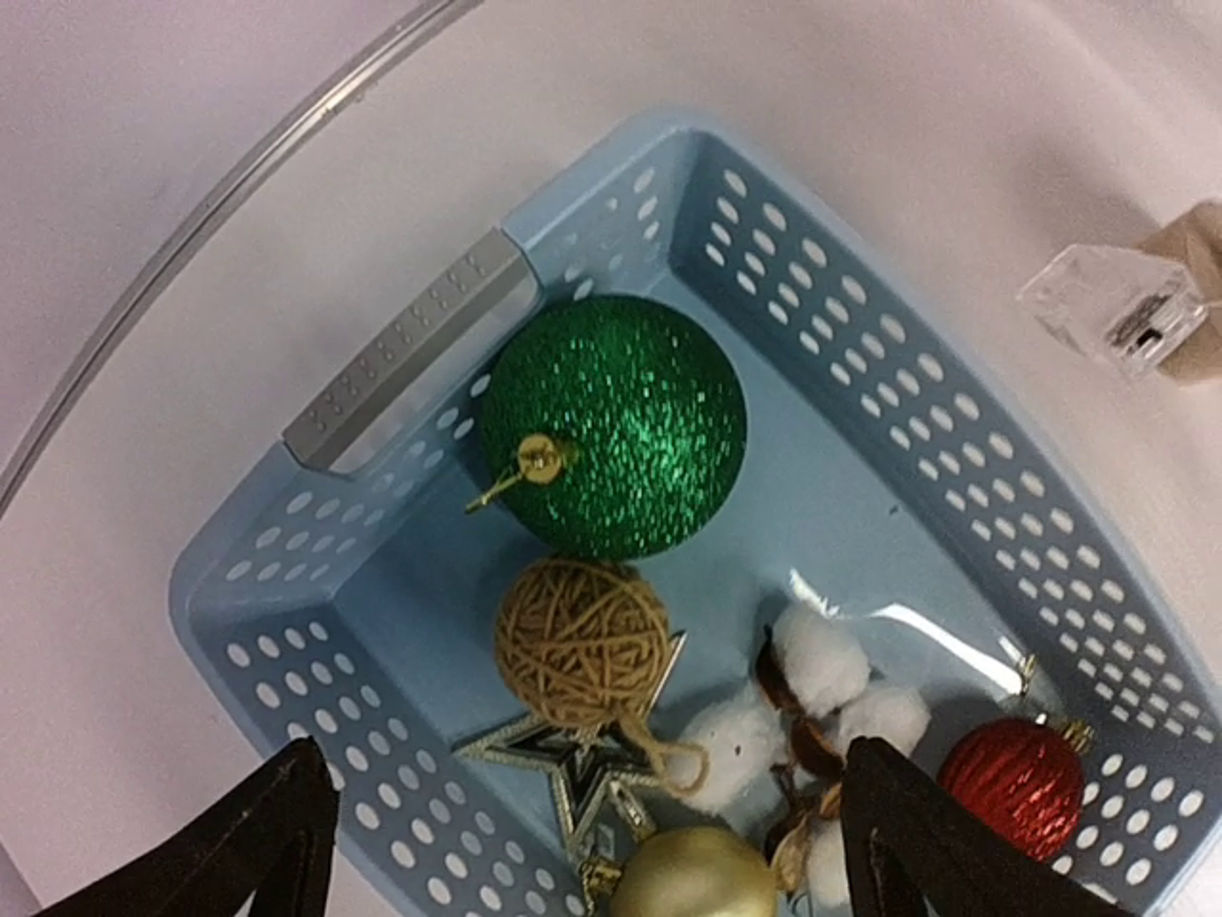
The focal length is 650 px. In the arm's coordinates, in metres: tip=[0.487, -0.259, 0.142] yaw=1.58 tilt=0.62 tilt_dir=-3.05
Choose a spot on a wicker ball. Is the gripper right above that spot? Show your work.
Wicker ball: at (583, 629)
Spot straight below the gripper: (612, 687)
Offset right in the picture ≈ -0.008 m
Offset up in the picture ≈ 0.017 m
Picture right, in the arm's axes = (cos(yaw), sin(yaw)) = (cos(1.58), sin(1.58)) = (-0.009, 1.000)
Picture up, in the arm's axes = (-sin(yaw), cos(yaw)) = (-1.000, -0.009)
Move = offset right · picture right + offset up · picture up = -0.008 · (-0.009, 1.000) + 0.017 · (-1.000, -0.009) = (-0.017, -0.008) m
Goal = tip + move = (0.487, -0.259) + (-0.017, -0.008) = (0.470, -0.267) m
Distance to move = √((-0.017)² + (-0.008)²) = 0.019 m
Lined up (within 0.02 m)? 0.019 < 0.02, so yes
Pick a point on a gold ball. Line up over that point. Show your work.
Gold ball: at (690, 870)
Spot straight below the gripper: (612, 687)
Offset right in the picture ≈ 0.024 m
Offset up in the picture ≈ -0.064 m
Picture right, in the arm's axes = (cos(yaw), sin(yaw)) = (cos(1.58), sin(1.58)) = (-0.009, 1.000)
Picture up, in the arm's axes = (-sin(yaw), cos(yaw)) = (-1.000, -0.009)
Move = offset right · picture right + offset up · picture up = 0.024 · (-0.009, 1.000) + (-0.064) · (-1.000, -0.009) = (0.064, 0.025) m
Goal = tip + move = (0.487, -0.259) + (0.064, 0.025) = (0.551, -0.234) m
Distance to move = √(0.064² + 0.025²) = 0.069 m
Lined up before moving (within 0.02 m)? 0.069 ≥ 0.02, so no
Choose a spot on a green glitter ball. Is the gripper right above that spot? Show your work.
Green glitter ball: at (617, 377)
Spot straight below the gripper: (612, 687)
Offset right in the picture ≈ 0.003 m
Offset up in the picture ≈ 0.081 m
Picture right, in the arm's axes = (cos(yaw), sin(yaw)) = (cos(1.58), sin(1.58)) = (-0.009, 1.000)
Picture up, in the arm's axes = (-sin(yaw), cos(yaw)) = (-1.000, -0.009)
Move = offset right · picture right + offset up · picture up = 0.003 · (-0.009, 1.000) + 0.081 · (-1.000, -0.009) = (-0.081, 0.002) m
Goal = tip + move = (0.487, -0.259) + (-0.081, 0.002) = (0.406, -0.257) m
Distance to move = √((-0.081)² + 0.002²) = 0.081 m
Lined up (within 0.02 m)? 0.081 ≥ 0.02, so no
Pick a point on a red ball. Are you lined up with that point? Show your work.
Red ball: at (1016, 772)
Spot straight below the gripper: (612, 687)
Offset right in the picture ≈ 0.134 m
Offset up in the picture ≈ -0.040 m
Picture right, in the arm's axes = (cos(yaw), sin(yaw)) = (cos(1.58), sin(1.58)) = (-0.009, 1.000)
Picture up, in the arm's axes = (-sin(yaw), cos(yaw)) = (-1.000, -0.009)
Move = offset right · picture right + offset up · picture up = 0.134 · (-0.009, 1.000) + (-0.040) · (-1.000, -0.009) = (0.039, 0.134) m
Goal = tip + move = (0.487, -0.259) + (0.039, 0.134) = (0.526, -0.125) m
Distance to move = √(0.039² + 0.134²) = 0.140 m
Lined up (within 0.02 m)? 0.140 ≥ 0.02, so no
